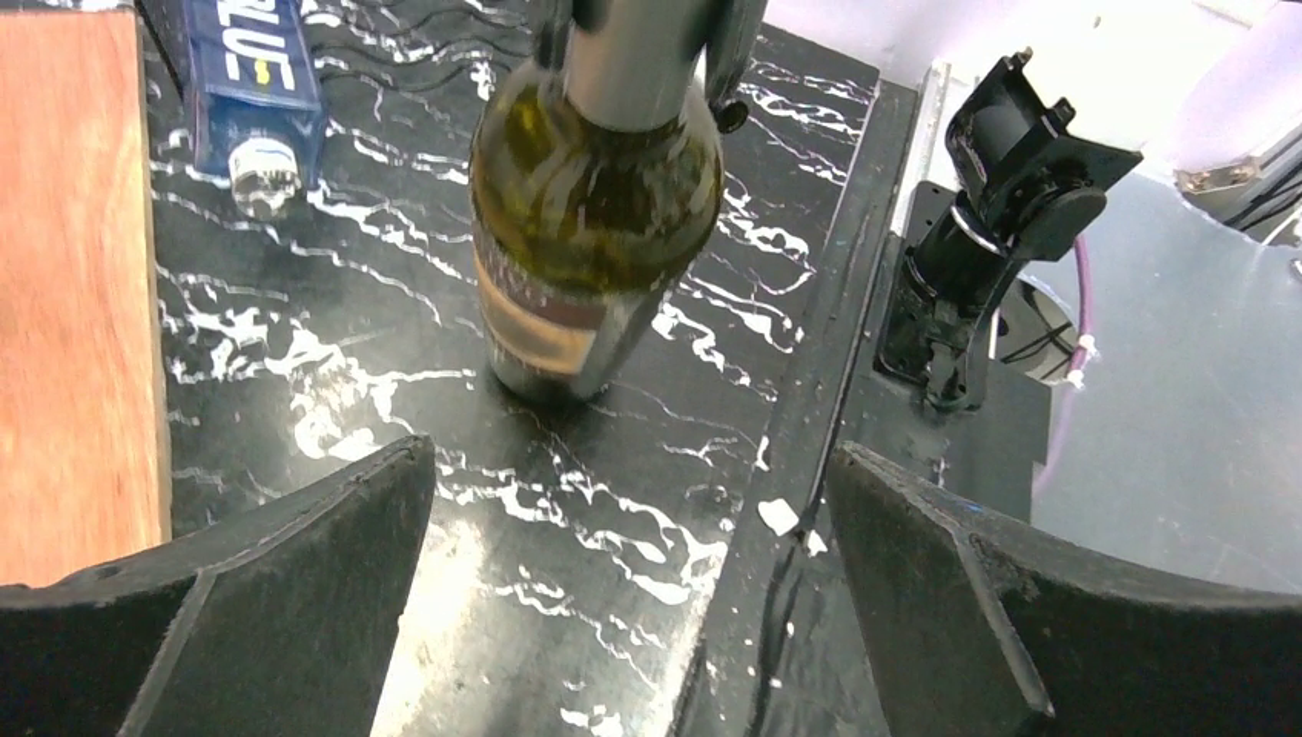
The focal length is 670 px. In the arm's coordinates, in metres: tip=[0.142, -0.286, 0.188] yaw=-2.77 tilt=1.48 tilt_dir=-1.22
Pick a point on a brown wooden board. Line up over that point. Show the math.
Brown wooden board: pixel (83, 418)
Spot straight below the gripper: (553, 636)
Offset right in the image ~ -0.216 m
Offset up in the image ~ 0.077 m
Image right, in the arm's axes = (cos(yaw), sin(yaw)) = (cos(-2.77), sin(-2.77)) = (-0.932, -0.363)
Image up, in the arm's axes = (-sin(yaw), cos(yaw)) = (0.363, -0.932)
Move = offset right * image right + offset up * image up = -0.216 * (-0.932, -0.363) + 0.077 * (0.363, -0.932) = (0.229, 0.007) m
Goal = tip + move = (0.142, -0.286) + (0.229, 0.007) = (0.371, -0.279) m
Length of the move = sqrt(0.229**2 + 0.007**2) = 0.229 m
Lined up before moving (within 0.02 m)? 0.229 >= 0.02, so no
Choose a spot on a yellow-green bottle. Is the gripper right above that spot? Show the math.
Yellow-green bottle: pixel (594, 149)
Spot straight below the gripper: (553, 636)
Offset right in the image ~ -0.014 m, after correcting for the viewing angle (in raw pixels, the point is right of the landing spot)
Offset up in the image ~ 0.076 m
Image right, in the arm's axes = (cos(yaw), sin(yaw)) = (cos(-2.77), sin(-2.77)) = (-0.932, -0.363)
Image up, in the arm's axes = (-sin(yaw), cos(yaw)) = (0.363, -0.932)
Move = offset right * image right + offset up * image up = -0.014 * (-0.932, -0.363) + 0.076 * (0.363, -0.932) = (0.041, -0.066) m
Goal = tip + move = (0.142, -0.286) + (0.041, -0.066) = (0.183, -0.352) m
Length of the move = sqrt(0.041**2 + (-0.066)**2) = 0.078 m
Lined up (within 0.02 m)? 0.078 >= 0.02, so no
